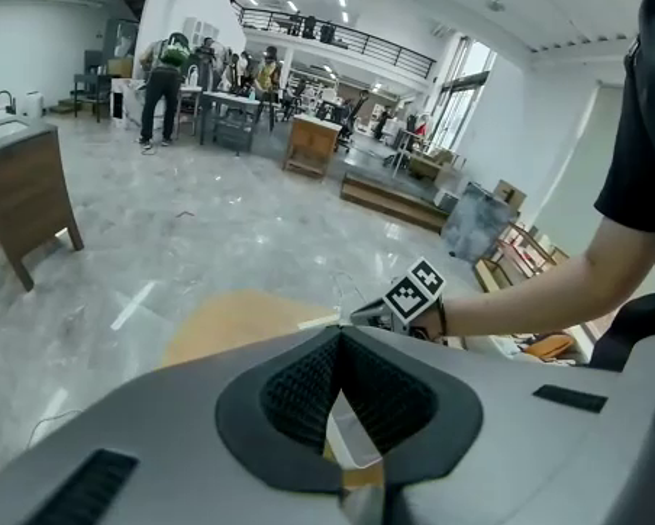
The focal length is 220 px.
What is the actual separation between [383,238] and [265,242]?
120.4 centimetres

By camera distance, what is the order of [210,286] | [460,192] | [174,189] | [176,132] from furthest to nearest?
[460,192] → [176,132] → [174,189] → [210,286]

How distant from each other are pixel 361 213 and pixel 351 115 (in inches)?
74.87

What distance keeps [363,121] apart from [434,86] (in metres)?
1.85

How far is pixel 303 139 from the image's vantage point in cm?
249.0

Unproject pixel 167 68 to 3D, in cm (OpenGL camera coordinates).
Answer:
(-200.6, 222.0, -166.4)

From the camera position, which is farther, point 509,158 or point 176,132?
point 176,132

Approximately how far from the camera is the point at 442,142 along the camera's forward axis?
150.93 inches

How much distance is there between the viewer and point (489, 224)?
206.5 cm

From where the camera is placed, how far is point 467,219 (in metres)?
2.22

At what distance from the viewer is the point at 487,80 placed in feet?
8.15

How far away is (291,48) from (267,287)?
524.0 cm

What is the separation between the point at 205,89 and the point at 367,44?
3456mm

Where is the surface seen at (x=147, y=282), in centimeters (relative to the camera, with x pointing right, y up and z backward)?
(-101.7, -14.9, -106.8)

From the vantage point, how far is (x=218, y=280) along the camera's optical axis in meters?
1.26

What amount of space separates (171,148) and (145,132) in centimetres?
41.5

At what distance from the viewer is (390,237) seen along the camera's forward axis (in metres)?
2.28

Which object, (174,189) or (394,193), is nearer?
(174,189)

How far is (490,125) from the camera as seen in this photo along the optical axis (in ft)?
8.33

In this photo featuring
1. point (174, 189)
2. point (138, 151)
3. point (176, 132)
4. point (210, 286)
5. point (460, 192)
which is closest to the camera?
point (210, 286)

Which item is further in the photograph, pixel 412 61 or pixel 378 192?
pixel 412 61

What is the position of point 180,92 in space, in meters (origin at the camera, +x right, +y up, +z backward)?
(-2.131, 2.283, -2.170)

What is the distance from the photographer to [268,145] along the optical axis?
297.2 cm
